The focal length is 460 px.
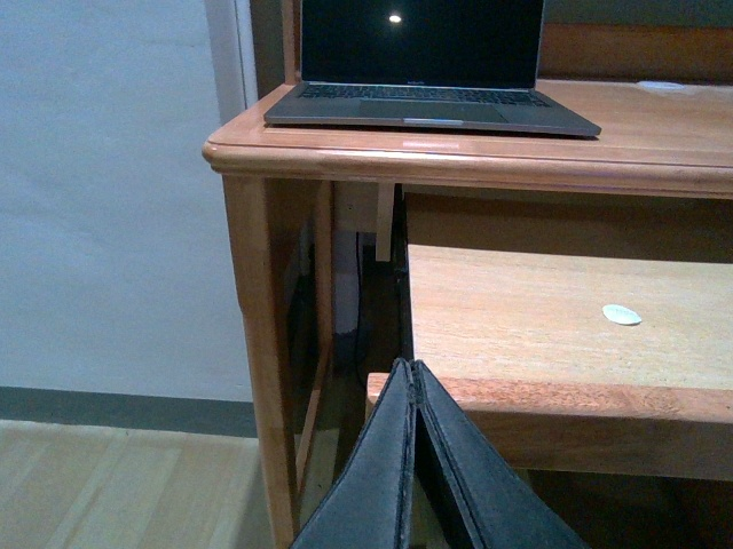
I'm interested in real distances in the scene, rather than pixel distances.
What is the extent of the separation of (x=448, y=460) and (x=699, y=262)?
0.415 meters

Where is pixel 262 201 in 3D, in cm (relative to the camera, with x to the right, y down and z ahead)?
(-8.4, -6.5, 37.4)

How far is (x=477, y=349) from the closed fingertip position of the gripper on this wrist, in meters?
0.183

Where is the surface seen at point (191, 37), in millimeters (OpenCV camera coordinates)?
(-220, -310, 574)

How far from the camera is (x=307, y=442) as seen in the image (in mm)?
876

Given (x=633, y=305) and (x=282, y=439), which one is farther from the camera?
(x=282, y=439)

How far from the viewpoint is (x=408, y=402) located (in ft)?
0.273

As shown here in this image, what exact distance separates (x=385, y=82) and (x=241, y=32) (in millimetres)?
199

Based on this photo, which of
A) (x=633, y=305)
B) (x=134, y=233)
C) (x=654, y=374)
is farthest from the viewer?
(x=134, y=233)

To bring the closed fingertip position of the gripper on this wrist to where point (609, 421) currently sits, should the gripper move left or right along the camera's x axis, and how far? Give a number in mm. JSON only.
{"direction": "right", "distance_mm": 108}

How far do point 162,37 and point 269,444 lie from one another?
52.9cm

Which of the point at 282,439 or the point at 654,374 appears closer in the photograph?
the point at 654,374

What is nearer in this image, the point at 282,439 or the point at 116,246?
the point at 282,439

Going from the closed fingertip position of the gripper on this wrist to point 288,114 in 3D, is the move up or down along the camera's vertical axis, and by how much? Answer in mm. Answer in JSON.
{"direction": "up", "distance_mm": 166}

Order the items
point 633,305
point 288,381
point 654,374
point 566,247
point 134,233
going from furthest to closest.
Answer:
point 134,233 > point 288,381 > point 566,247 > point 633,305 > point 654,374

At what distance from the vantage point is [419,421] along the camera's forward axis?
0.080 metres

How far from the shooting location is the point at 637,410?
21.6 centimetres

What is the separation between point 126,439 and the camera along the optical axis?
36.92 inches

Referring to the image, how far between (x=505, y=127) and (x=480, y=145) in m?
0.041

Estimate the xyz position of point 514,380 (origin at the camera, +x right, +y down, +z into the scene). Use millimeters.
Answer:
(75, 50, 230)

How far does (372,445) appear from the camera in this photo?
72 millimetres

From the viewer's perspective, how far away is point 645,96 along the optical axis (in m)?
0.594

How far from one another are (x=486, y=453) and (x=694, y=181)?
0.375 metres

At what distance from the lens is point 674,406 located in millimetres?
218

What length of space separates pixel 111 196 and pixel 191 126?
172mm

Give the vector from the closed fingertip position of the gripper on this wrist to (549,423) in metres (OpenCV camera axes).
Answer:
(0.079, 0.047, 0.116)

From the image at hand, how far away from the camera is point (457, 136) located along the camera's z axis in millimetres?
386
